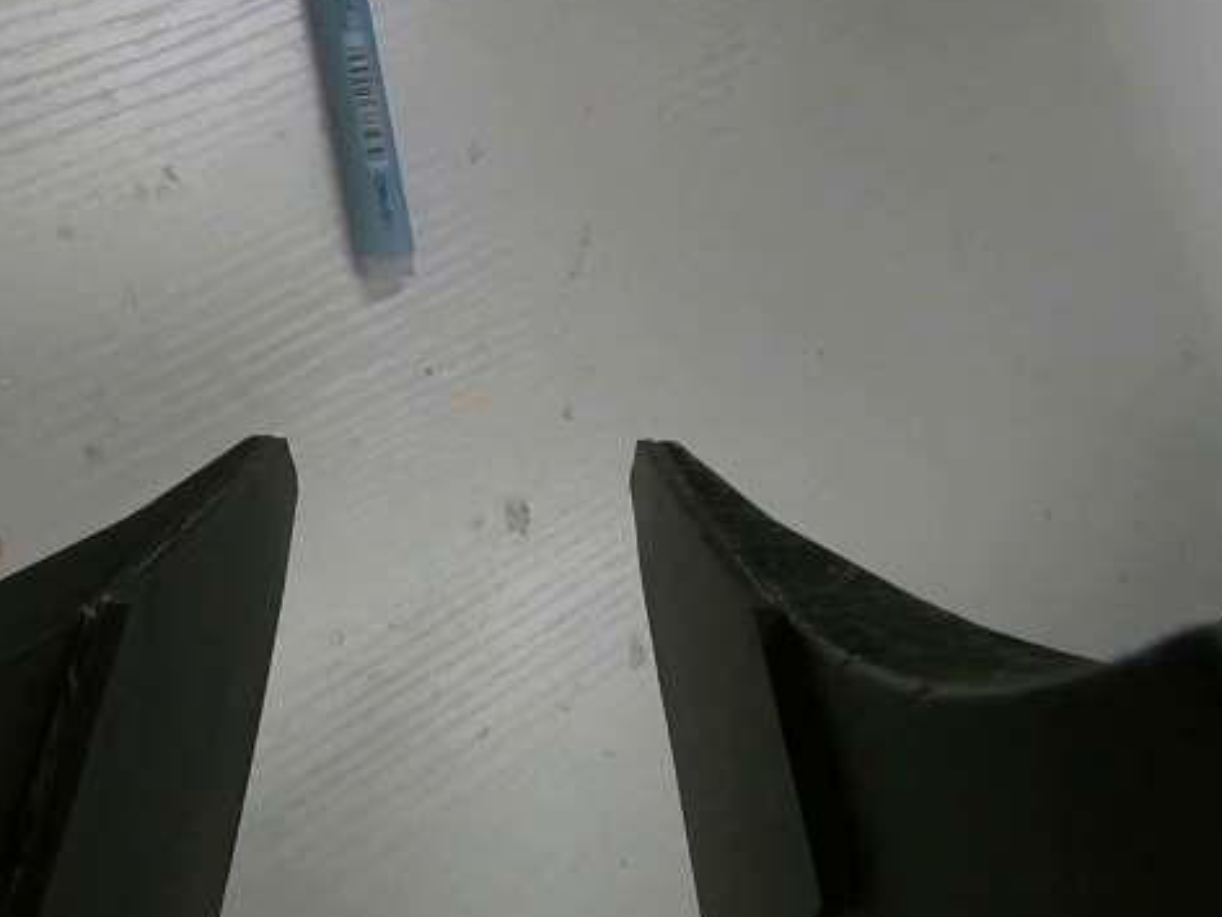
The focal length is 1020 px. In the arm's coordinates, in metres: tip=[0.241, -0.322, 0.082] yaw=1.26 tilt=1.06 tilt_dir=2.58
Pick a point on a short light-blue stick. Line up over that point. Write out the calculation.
Short light-blue stick: at (343, 37)
Where the gripper would land: (331, 462)
Error right in the picture: about -0.002 m
Error up in the picture: about 0.090 m
Picture right, in the arm's axes = (cos(yaw), sin(yaw)) = (cos(1.26), sin(1.26)) = (0.306, 0.952)
Picture up, in the arm's axes = (-sin(yaw), cos(yaw)) = (-0.952, 0.306)
Move = error right * picture right + error up * picture up = -0.002 * (0.306, 0.952) + 0.090 * (-0.952, 0.306) = (-0.086, 0.026) m
New position = tip + move = (0.241, -0.322) + (-0.086, 0.026) = (0.155, -0.296) m
Length of the move = sqrt((-0.086)^2 + 0.026^2) = 0.090 m
Lined up to begin with (within 0.02 m)? 0.090 >= 0.02, so no
